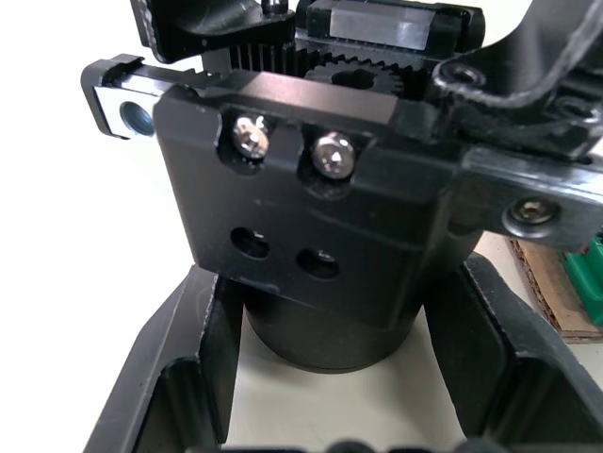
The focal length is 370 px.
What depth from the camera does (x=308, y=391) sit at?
0.08 m

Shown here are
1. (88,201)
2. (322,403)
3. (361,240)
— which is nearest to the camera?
(361,240)

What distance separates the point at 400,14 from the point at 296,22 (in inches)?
0.73

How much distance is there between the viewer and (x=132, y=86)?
61 millimetres

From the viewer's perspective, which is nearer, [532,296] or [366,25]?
[366,25]

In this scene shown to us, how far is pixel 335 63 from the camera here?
0.07m

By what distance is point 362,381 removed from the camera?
3.36 inches

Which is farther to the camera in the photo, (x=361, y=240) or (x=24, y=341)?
(x=24, y=341)

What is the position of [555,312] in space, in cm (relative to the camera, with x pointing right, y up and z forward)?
(6.6, -2.4, 9.5)

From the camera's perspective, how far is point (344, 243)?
0.168 feet

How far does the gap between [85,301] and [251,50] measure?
7.7cm

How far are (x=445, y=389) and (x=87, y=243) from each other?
0.344 ft

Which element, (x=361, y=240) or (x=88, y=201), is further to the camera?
(x=88, y=201)

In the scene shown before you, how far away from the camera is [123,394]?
2.13 inches

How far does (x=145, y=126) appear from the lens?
6.6 cm

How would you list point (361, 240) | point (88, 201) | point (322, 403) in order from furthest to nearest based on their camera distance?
point (88, 201) > point (322, 403) > point (361, 240)

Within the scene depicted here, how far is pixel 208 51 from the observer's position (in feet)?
0.20

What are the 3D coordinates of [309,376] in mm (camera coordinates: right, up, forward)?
(2, -36, 86)

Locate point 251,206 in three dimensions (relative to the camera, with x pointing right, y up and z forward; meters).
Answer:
(-0.007, 0.002, 0.052)

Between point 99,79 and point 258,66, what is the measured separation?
0.03 meters

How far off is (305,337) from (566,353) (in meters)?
0.04

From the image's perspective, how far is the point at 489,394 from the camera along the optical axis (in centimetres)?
6.0
